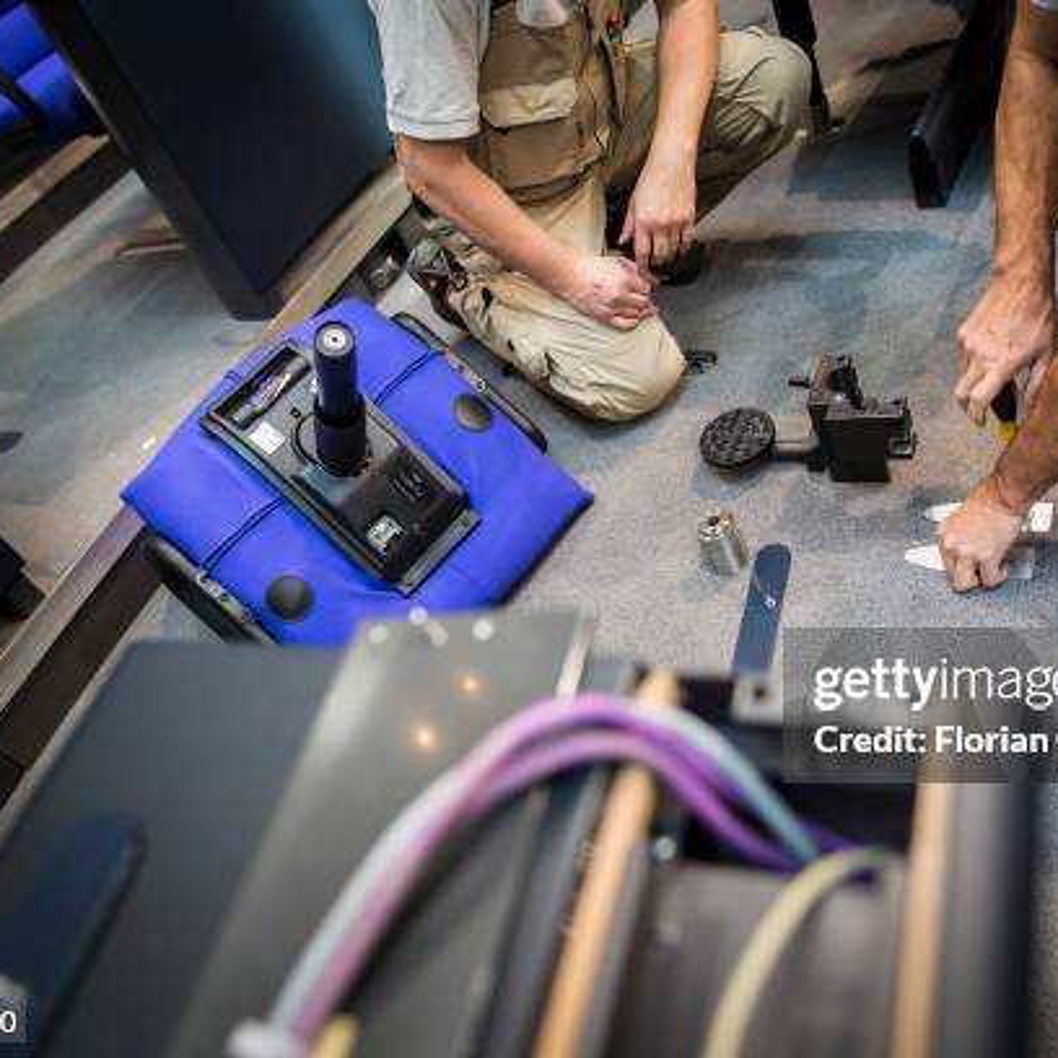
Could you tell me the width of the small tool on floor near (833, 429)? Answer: About 0.5 feet
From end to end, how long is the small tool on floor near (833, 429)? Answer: About 0.8 feet
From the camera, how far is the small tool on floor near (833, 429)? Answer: About 4.5 feet
